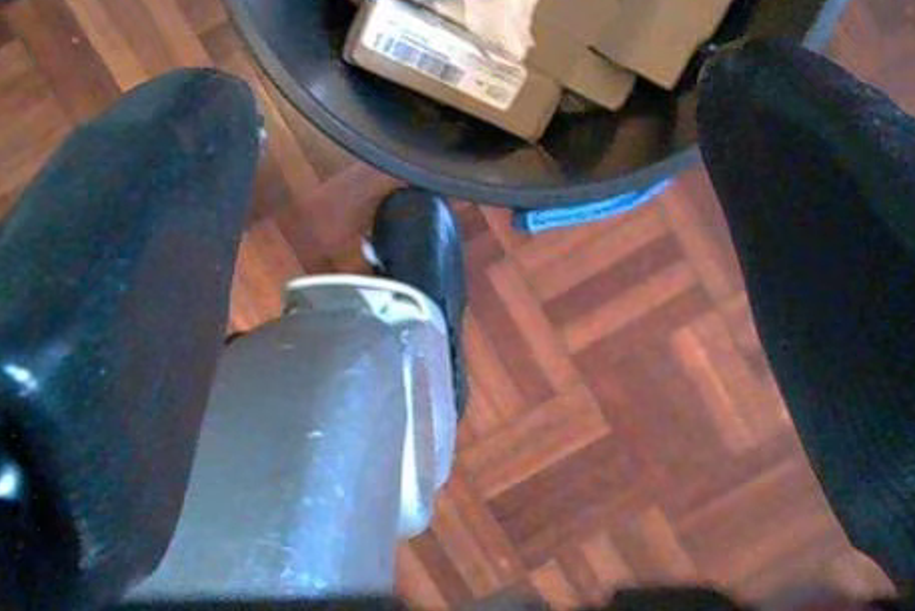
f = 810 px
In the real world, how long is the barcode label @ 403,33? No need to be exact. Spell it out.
Ten centimetres
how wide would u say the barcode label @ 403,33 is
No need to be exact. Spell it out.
Three centimetres
